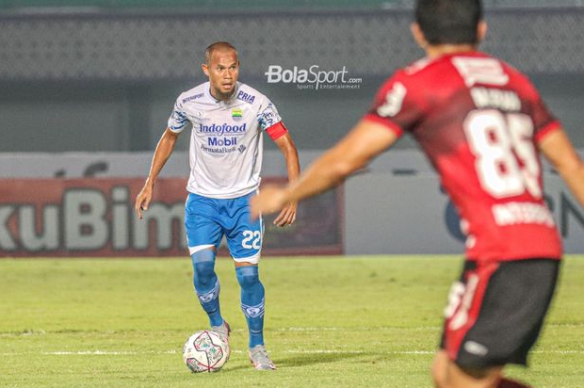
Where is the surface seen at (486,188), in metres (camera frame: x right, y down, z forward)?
(0.66, -0.02, 9.58)

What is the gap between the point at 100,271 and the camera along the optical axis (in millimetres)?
43741

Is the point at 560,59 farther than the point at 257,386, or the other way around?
the point at 560,59

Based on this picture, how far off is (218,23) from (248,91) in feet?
143

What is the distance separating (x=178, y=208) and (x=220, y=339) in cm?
2773

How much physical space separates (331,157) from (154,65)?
54332 mm

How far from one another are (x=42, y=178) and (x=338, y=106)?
60.4 feet

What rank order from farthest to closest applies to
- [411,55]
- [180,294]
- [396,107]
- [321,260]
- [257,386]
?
[411,55] > [321,260] > [180,294] > [257,386] > [396,107]

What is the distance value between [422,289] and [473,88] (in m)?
27.2

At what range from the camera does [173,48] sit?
63.7 meters

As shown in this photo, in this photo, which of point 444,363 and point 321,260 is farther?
point 321,260

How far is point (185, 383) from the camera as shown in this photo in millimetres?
17402

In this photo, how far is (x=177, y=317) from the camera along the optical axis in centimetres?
2967

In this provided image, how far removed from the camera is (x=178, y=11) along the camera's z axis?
6332 centimetres

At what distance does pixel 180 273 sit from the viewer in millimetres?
42650

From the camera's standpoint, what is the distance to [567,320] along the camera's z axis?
28.1 m

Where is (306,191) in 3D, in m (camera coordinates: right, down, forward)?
(0.05, -0.01, 9.87)

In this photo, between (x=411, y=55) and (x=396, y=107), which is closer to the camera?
(x=396, y=107)

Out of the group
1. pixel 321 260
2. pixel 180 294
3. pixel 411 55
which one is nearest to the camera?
pixel 180 294

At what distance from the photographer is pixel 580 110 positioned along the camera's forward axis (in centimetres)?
6514

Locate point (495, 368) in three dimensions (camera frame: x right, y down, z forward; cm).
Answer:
(69, 59, 961)

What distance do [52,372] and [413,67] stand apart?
9683mm

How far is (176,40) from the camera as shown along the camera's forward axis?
6357cm
